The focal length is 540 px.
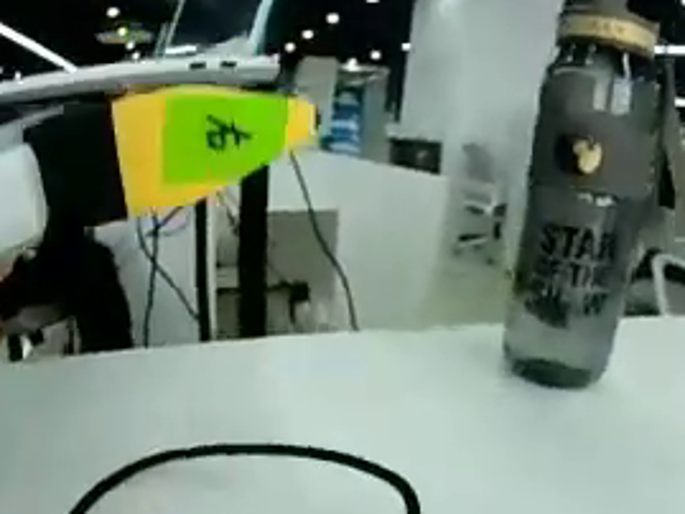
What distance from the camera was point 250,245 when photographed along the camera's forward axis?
63.9cm

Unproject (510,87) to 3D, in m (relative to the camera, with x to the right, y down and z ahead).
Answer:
(1.382, -1.515, 4.362)

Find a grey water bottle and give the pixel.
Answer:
[581,192]

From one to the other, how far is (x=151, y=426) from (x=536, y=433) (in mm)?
188

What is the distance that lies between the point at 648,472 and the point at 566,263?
4.75 inches

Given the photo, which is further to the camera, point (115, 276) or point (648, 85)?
point (115, 276)

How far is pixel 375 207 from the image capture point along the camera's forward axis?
192.4 centimetres

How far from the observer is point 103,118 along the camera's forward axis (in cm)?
10.6

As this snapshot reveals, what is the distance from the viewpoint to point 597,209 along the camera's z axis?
0.871 feet

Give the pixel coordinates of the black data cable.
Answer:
[212, 484]

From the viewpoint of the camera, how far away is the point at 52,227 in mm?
110

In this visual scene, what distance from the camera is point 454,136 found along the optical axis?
4.26 m

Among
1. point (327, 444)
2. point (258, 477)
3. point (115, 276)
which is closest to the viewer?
point (258, 477)

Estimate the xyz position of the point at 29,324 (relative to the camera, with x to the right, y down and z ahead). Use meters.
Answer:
(-0.888, 0.141, 1.333)

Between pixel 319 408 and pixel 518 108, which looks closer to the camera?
pixel 319 408

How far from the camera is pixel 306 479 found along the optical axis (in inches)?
7.96

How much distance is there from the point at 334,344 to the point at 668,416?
0.697 feet

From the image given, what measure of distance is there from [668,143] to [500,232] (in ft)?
13.09

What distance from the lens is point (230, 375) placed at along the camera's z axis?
0.29 meters
